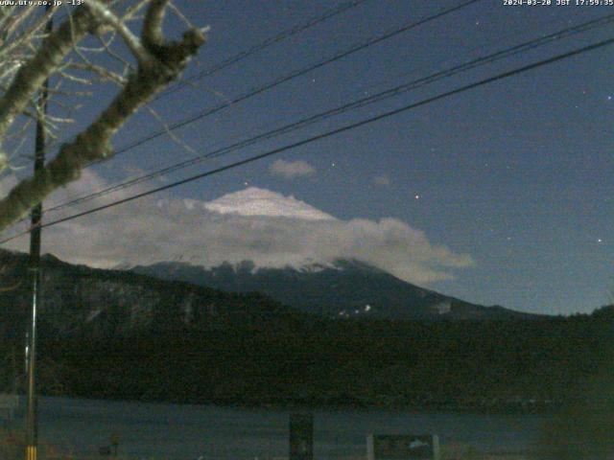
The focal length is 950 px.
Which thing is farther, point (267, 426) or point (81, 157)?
point (267, 426)

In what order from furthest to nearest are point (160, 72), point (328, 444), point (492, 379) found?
point (492, 379) → point (328, 444) → point (160, 72)

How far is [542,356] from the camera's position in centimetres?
7925

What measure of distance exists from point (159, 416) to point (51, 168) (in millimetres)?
48835

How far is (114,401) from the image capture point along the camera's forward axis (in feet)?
255

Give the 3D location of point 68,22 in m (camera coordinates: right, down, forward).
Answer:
(-1.40, -1.22, 5.60)

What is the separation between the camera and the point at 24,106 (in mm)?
5703

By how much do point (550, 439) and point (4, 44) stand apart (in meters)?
16.1

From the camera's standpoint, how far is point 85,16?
5.73 metres

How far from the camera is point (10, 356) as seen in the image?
3884cm

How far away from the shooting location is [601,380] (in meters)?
24.8

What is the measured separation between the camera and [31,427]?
2008cm

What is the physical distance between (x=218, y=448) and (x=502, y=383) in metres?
50.7

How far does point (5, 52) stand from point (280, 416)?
48431 mm

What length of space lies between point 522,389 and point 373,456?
5899cm

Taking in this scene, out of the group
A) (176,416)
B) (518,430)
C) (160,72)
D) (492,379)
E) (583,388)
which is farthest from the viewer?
(492,379)

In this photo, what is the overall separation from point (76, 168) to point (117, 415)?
49.6 meters

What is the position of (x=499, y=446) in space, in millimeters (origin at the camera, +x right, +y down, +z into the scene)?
(6214, 6989, 30719)

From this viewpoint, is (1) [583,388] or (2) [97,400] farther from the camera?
(2) [97,400]

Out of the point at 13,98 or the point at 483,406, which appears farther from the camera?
the point at 483,406

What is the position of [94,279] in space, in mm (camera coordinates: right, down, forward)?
(-16105, 3745, 72062)

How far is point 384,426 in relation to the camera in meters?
41.8

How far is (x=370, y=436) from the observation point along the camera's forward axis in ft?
56.4
